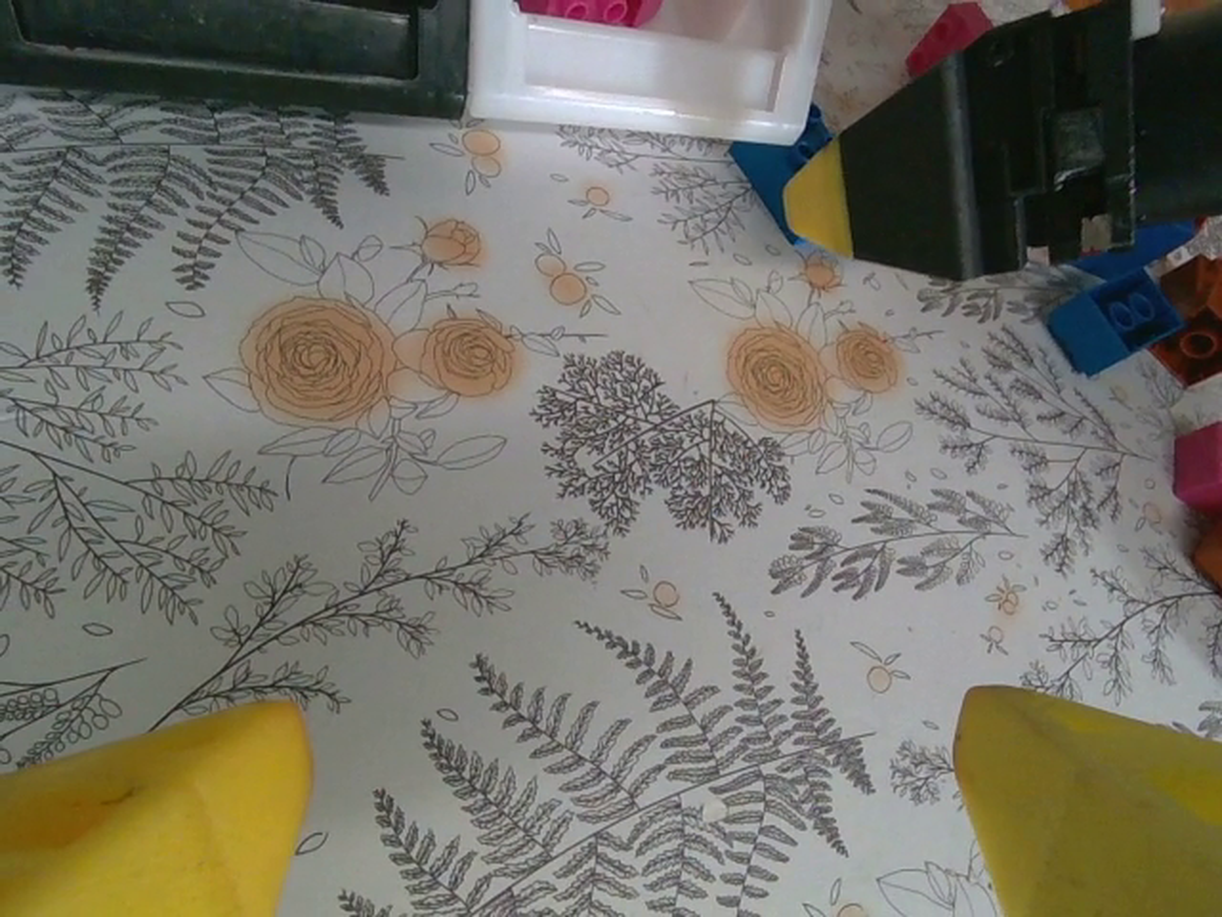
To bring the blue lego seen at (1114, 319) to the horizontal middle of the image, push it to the left.
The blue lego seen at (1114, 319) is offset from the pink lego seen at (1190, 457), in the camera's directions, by 37 millimeters to the left, 56 millimeters up and 8 millimeters back.
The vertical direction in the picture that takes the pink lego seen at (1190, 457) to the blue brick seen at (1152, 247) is up.
